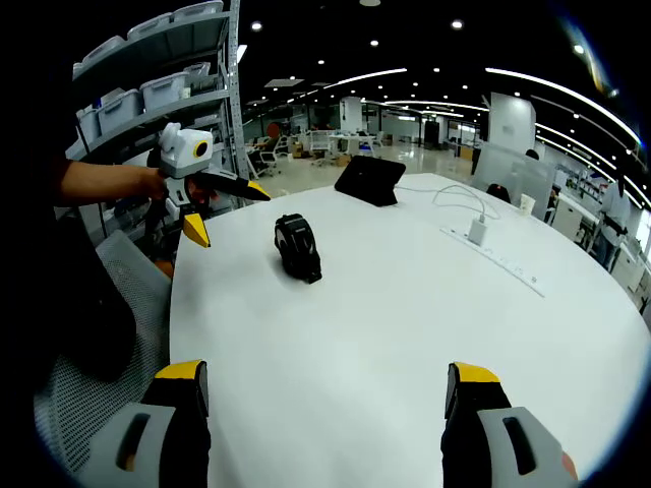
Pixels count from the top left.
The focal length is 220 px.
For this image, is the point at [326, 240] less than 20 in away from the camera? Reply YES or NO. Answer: YES
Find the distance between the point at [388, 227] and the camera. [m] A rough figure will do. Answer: 0.47 m
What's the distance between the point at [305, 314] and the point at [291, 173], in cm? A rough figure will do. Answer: 401 cm
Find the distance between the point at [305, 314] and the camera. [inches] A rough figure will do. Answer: 11 in
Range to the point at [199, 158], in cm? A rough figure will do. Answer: 25 cm
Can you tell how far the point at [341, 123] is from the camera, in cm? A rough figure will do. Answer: 519 cm
